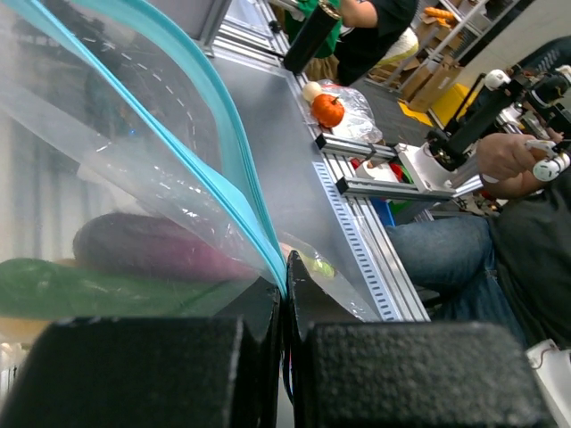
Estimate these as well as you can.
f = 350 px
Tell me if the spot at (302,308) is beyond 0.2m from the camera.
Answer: No
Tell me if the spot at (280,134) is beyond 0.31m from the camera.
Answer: Yes
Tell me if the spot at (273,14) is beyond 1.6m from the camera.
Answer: No
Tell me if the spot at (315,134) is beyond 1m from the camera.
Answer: No
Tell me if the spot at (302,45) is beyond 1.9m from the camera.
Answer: No
